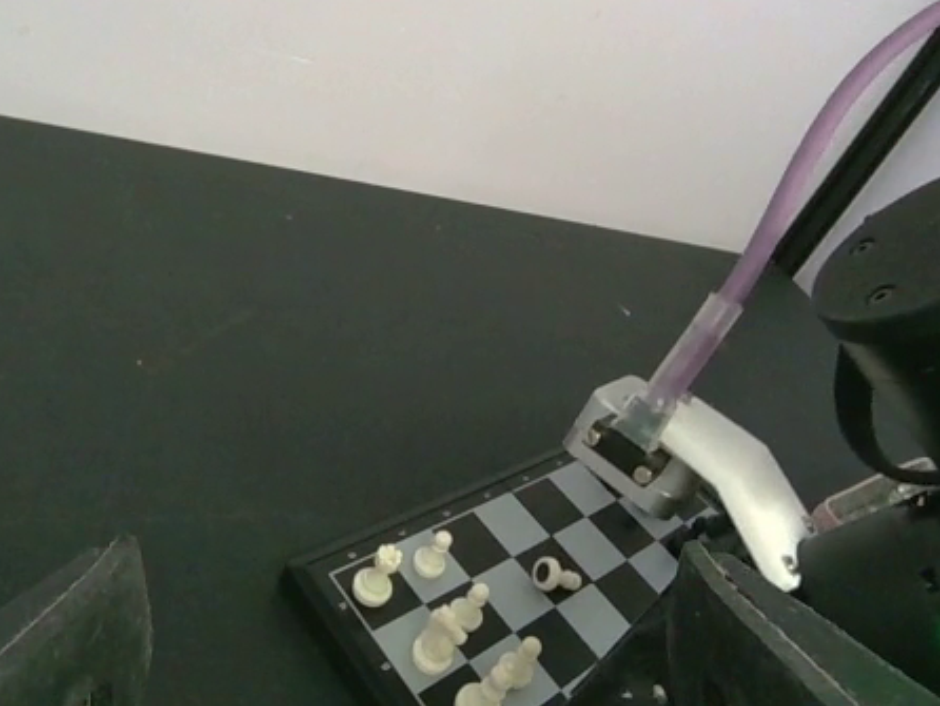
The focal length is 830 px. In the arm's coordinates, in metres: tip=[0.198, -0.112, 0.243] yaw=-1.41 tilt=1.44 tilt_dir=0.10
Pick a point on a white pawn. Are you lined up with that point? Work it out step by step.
White pawn: pixel (374, 584)
Spot straight below the gripper: below the image
Offset right in the image ≈ 0.066 m
Offset up in the image ≈ 0.175 m
Image right, in the arm's axes = (cos(yaw), sin(yaw)) = (cos(-1.41), sin(-1.41)) = (0.160, -0.987)
Image up, in the arm's axes = (-sin(yaw), cos(yaw)) = (0.987, 0.160)
Move = offset right × image right + offset up × image up = 0.066 × (0.160, -0.987) + 0.175 × (0.987, 0.160) = (0.183, -0.037) m
Goal = tip + move = (0.198, -0.112) + (0.183, -0.037) = (0.381, -0.149) m
Distance to move = √(0.183² + (-0.037)²) = 0.187 m
Lined up (within 0.02 m)? 0.187 ≥ 0.02, so no
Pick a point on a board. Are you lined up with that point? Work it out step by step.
Board: pixel (546, 506)
Spot straight below the gripper: below the image
Offset right in the image ≈ 0.165 m
Offset up in the image ≈ 0.258 m
Image right, in the arm's axes = (cos(yaw), sin(yaw)) = (cos(-1.41), sin(-1.41)) = (0.160, -0.987)
Image up, in the arm's axes = (-sin(yaw), cos(yaw)) = (0.987, 0.160)
Move = offset right × image right + offset up × image up = 0.165 × (0.160, -0.987) + 0.258 × (0.987, 0.160) = (0.281, -0.122) m
Goal = tip + move = (0.198, -0.112) + (0.281, -0.122) = (0.479, -0.234) m
Distance to move = √(0.281² + (-0.122)²) = 0.306 m
Lined up (within 0.02 m)? 0.306 ≥ 0.02, so no
